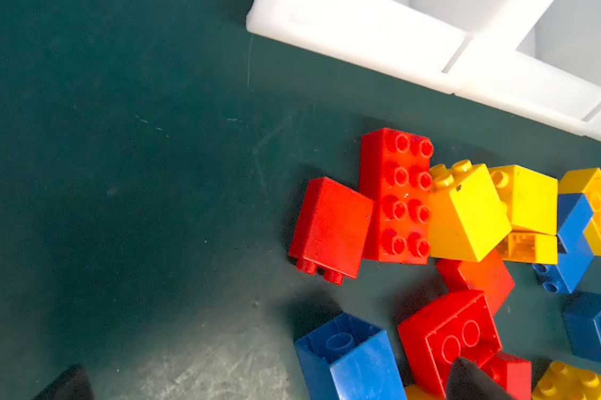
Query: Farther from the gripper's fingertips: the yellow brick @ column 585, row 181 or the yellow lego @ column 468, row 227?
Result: the yellow brick
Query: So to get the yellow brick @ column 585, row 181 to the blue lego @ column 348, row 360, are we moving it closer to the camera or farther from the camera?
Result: closer
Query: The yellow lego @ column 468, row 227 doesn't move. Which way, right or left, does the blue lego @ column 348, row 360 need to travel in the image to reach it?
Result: right
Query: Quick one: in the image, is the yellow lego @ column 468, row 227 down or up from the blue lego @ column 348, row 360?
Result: up
